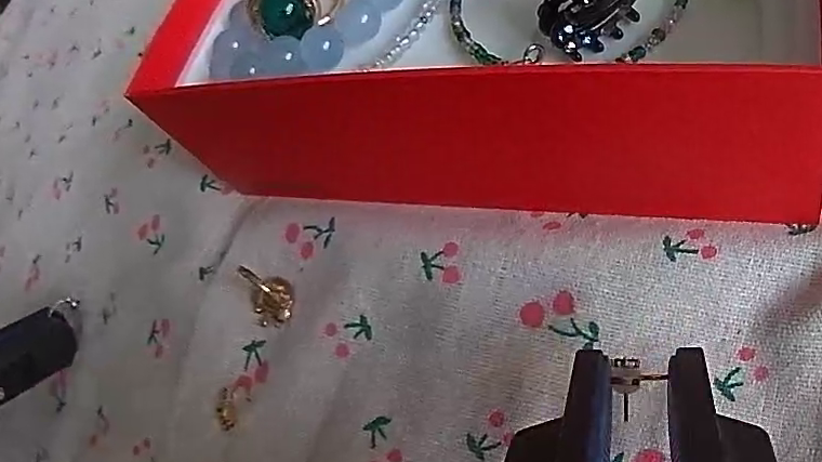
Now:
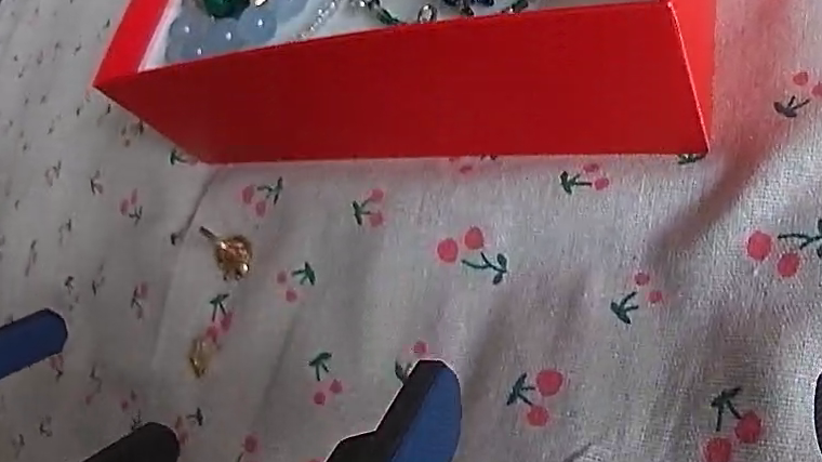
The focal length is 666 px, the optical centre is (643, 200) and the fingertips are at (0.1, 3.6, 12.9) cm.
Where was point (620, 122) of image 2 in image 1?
[738, 187]
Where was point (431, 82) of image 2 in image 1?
[531, 129]
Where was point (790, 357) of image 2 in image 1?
out of view
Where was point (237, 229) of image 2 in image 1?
[277, 271]
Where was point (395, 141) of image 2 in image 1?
[473, 189]
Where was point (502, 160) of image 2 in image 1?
[593, 219]
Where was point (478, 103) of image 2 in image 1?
[587, 158]
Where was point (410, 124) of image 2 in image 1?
[494, 172]
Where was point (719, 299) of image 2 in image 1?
out of view
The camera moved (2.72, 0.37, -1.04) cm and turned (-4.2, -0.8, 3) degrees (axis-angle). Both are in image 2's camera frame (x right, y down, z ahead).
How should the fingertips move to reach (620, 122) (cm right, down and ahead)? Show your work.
Same point in image 1: (738, 187)
Lens distortion: small
Without the rotation = (738, 187) rotated by (4.2, 0.8, -3) degrees = (746, 133)
Shift in x = 746 - 620 = 126 px
Pixels from centre = 746 - 643 = 103 px
Depth = (focal length * move right - pixels from centre * move ahead) / shift = (666 * 2.72 - 103 * (-1.04)) / 126 = (1811.52 - (-107.12)) / 126 = 1918.64 / 126 = 15.2 cm
Right of the camera = (x - centre x) * depth / focal length = (620 - 643) * 15.2 / 666 = -0.5 cm
Down from the camera = (y - centre y) * depth / focal length = (122 - 200) * 15.2 / 666 = -1.8 cm
Offset = (right, down, depth) - fingertips = (-0.5, -1.8, 15.2) - (0.1, 3.6, 12.9) = (-0.6, -5.4, 2.3) cm
Between the fingers? no
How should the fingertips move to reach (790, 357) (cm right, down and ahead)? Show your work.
Same point in image 1: out of view, so can't triangulate
Depth by eye: about 13.5 cm
Right of the camera: about 3.1 cm
Down from the camera: about 3.3 cm
Offset = (right, down, depth) - fingertips = (3.1, 3.3, 13.5) - (0.1, 3.6, 12.9) = (3.0, -0.3, 0.6) cm
Between the fingers? maybe
